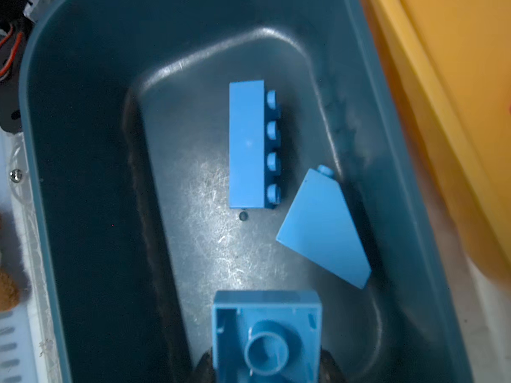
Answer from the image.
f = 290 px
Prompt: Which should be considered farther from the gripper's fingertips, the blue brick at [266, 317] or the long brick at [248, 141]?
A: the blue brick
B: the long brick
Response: B

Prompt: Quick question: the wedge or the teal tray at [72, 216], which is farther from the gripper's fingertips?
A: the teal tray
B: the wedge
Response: A

